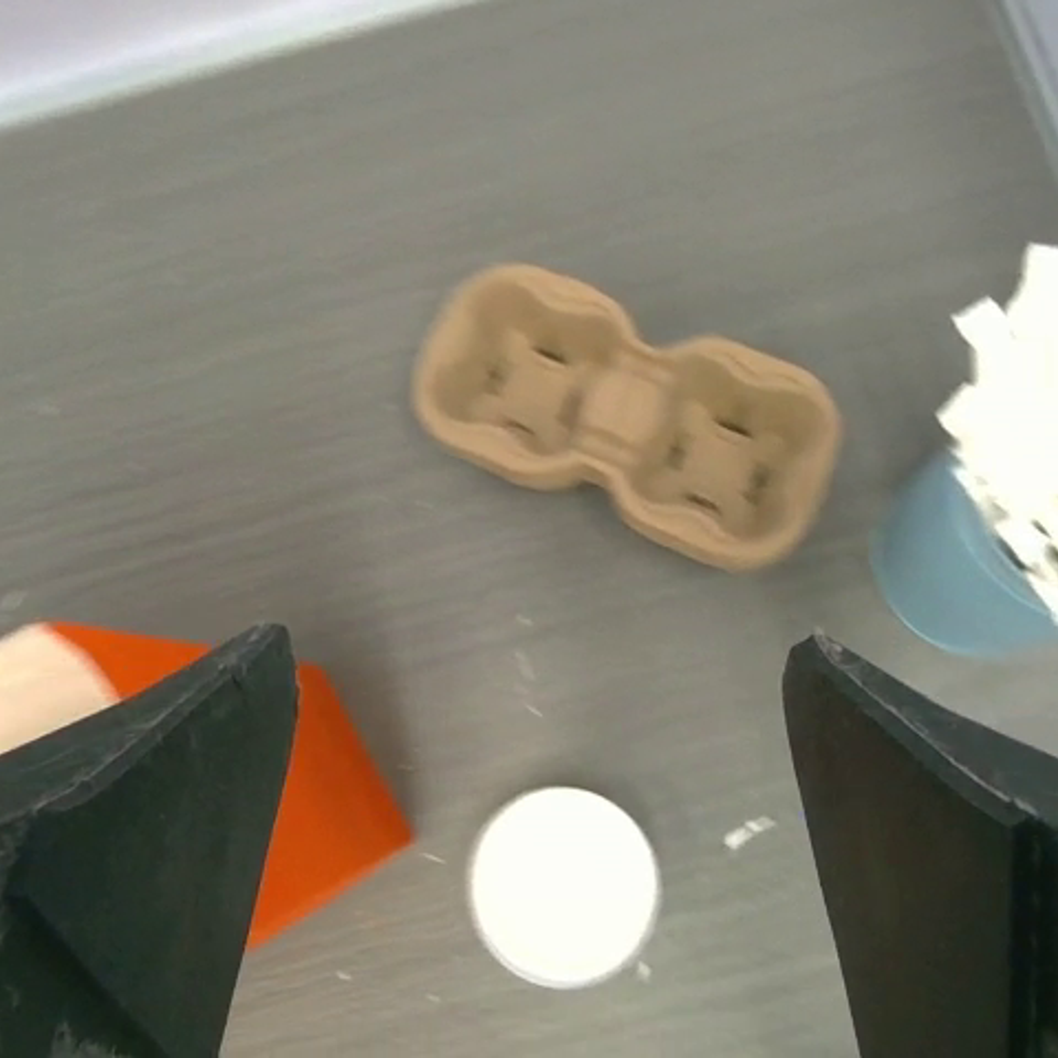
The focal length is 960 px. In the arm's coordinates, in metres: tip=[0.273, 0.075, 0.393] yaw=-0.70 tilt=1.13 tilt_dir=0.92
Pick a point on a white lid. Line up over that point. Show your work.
White lid: at (565, 871)
Going straight down, the gripper lands at: (626, 751)
Gap right in the image: about -0.030 m
Gap up in the image: about -0.059 m
Image right, in the arm's axes = (cos(yaw), sin(yaw)) = (cos(-0.70), sin(-0.70)) = (0.765, -0.644)
Image up, in the arm's axes = (-sin(yaw), cos(yaw)) = (0.644, 0.765)
Move = gap right * image right + gap up * image up = -0.030 * (0.765, -0.644) + (-0.059) * (0.644, 0.765) = (-0.061, -0.026) m
New position = tip + move = (0.273, 0.075) + (-0.061, -0.026) = (0.212, 0.049) m
Distance to move = sqrt((-0.061)^2 + (-0.026)^2) = 0.066 m
Lined up already (within 0.02 m)? 0.066 >= 0.02, so no
